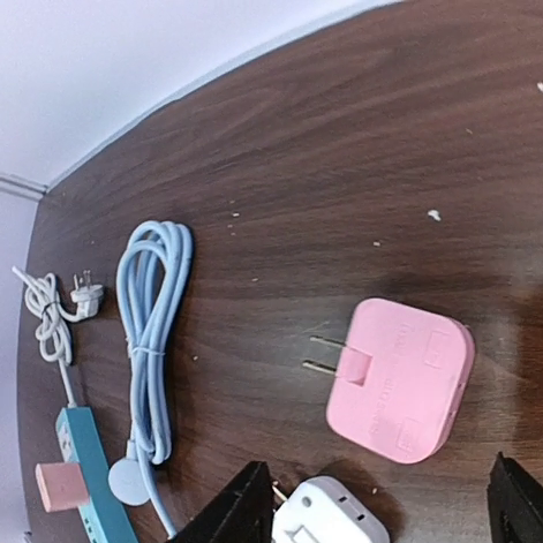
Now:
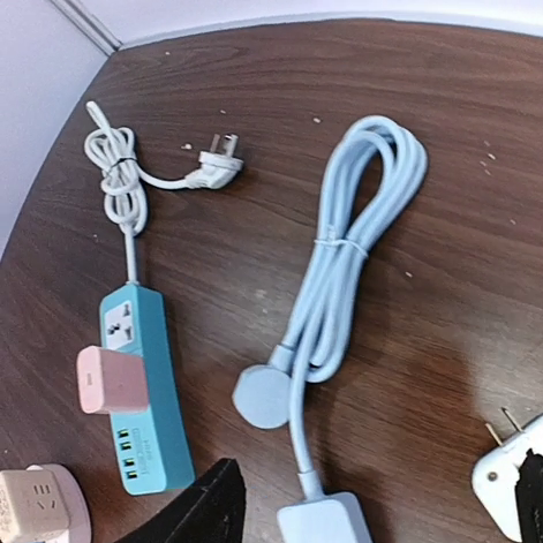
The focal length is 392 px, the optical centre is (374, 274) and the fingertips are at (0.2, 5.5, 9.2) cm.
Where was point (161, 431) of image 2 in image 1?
[103, 515]
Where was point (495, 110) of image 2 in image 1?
[238, 160]
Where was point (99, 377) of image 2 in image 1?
[43, 484]
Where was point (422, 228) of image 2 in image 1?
[197, 312]
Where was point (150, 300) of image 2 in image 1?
[80, 416]
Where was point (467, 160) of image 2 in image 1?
[219, 228]
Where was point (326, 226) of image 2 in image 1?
[129, 338]
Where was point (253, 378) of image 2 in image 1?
[115, 469]
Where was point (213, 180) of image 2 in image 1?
[86, 311]
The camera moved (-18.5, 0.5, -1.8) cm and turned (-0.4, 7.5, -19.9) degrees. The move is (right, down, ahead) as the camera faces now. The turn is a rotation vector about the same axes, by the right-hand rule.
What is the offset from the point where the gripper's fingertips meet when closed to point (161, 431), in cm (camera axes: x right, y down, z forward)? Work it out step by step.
In image 1: (103, 515)
Lens distortion: too large to triangulate
Estimated depth ≈ 22.8 cm
Right of the camera ≈ -14.7 cm
Down from the camera ≈ 10.9 cm
Offset = (right, down, depth) − fingertips = (-14.7, 10.9, 22.8) − (0.2, 5.5, 9.2) = (-14.9, 5.4, 13.6) cm
Between the fingers? no
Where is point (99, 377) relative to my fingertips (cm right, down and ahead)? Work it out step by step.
In image 1: (43, 484)
Lens distortion: too large to triangulate
Estimated depth ≈ 19.6 cm
Right of the camera ≈ -17.1 cm
Down from the camera ≈ 6.4 cm
Offset = (right, down, depth) − fingertips = (-17.1, 6.4, 19.6) − (0.2, 5.5, 9.2) = (-17.3, 0.9, 10.4) cm
Between the fingers? no
